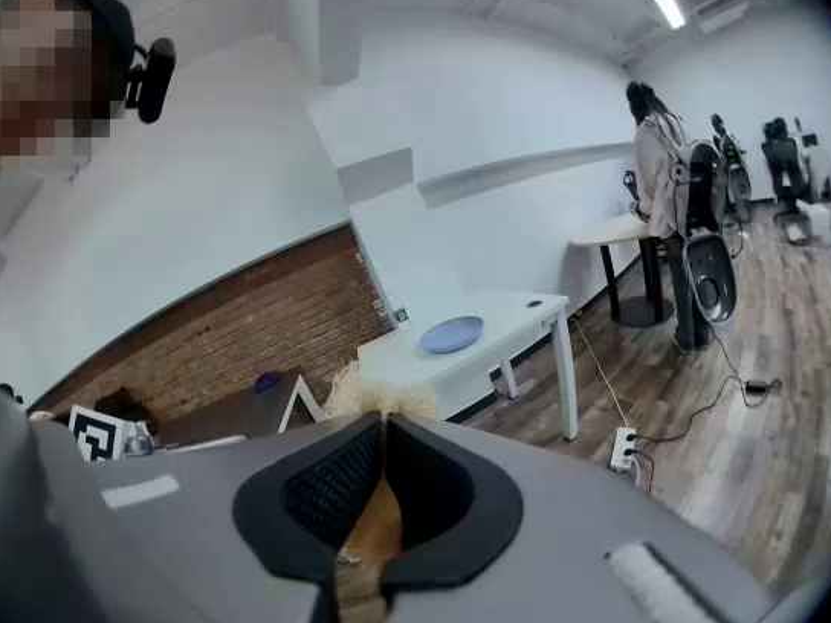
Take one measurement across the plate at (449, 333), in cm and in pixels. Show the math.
Actual size: about 24.1 cm
Opposite edges: (420, 346), (483, 325)
Size in the image = sqrt((483 - 420)^2 + (346 - 325)^2) = 66 px
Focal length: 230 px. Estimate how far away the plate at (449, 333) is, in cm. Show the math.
Distance = focal length * actual size / size in the image = 230 * 24.1 / 66 = 84.0 cm
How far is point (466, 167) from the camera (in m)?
1.28
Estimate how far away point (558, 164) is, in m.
1.64
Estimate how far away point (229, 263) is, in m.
1.07
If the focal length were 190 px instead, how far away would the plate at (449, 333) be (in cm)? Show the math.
Distance = focal length * actual size / size in the image = 190 * 24.1 / 66 = 69.4 cm
